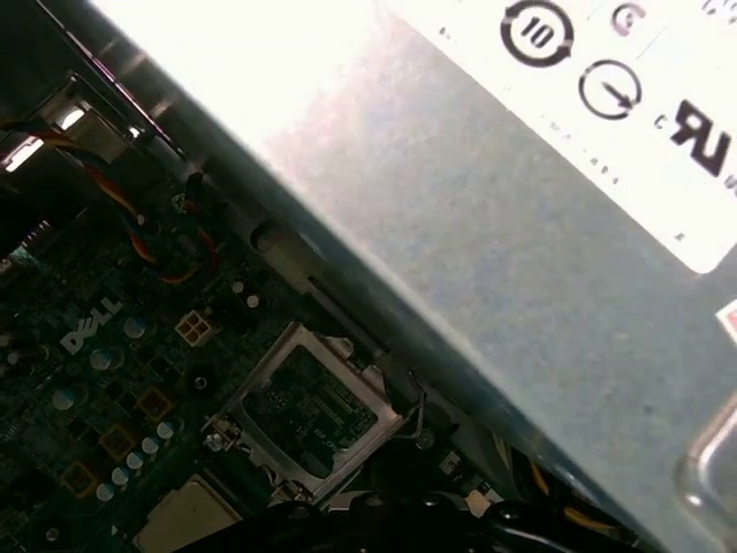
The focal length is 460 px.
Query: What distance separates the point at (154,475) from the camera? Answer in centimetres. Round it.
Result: about 17 centimetres
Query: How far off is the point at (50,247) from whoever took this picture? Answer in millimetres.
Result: about 175 millimetres
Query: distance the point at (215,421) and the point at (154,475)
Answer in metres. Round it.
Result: about 0.03 metres
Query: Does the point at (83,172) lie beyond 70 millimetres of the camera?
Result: yes
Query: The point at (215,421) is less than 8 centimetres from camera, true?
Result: no
